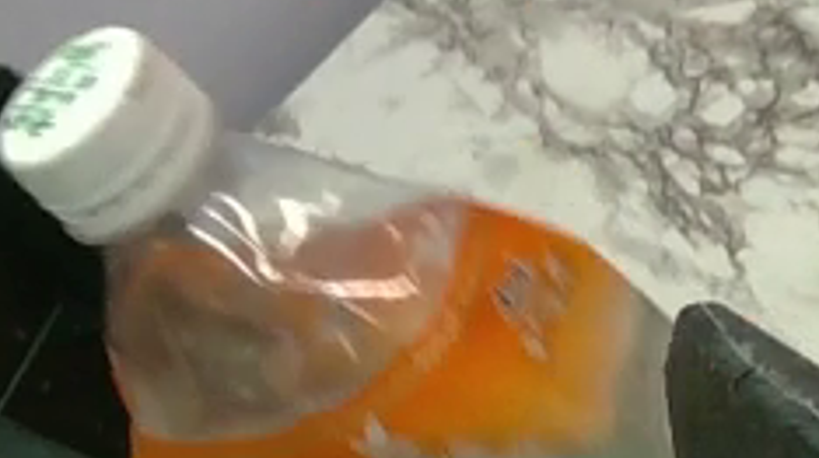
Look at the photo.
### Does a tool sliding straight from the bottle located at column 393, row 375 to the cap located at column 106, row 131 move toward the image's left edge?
yes

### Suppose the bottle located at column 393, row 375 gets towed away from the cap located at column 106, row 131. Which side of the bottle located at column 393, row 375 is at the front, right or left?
right

